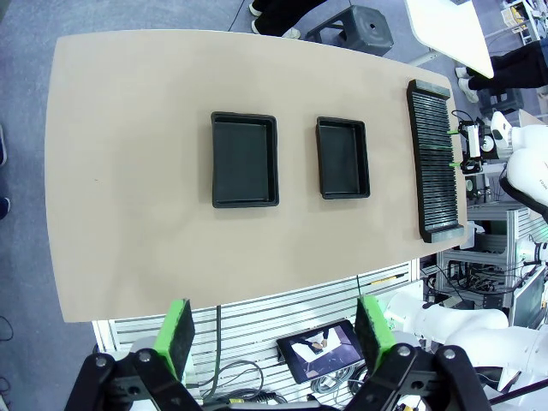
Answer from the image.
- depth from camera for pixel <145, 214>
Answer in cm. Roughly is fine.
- Pixel <145, 214> sits about 56 cm away.
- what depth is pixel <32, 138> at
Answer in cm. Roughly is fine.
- That's 112 cm.
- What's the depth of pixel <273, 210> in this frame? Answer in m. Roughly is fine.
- It's about 0.66 m away.
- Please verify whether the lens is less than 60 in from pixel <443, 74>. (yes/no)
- no
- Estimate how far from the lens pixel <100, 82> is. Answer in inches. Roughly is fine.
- 20 in from the camera.
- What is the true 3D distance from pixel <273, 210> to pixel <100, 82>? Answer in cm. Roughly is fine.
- ~46 cm
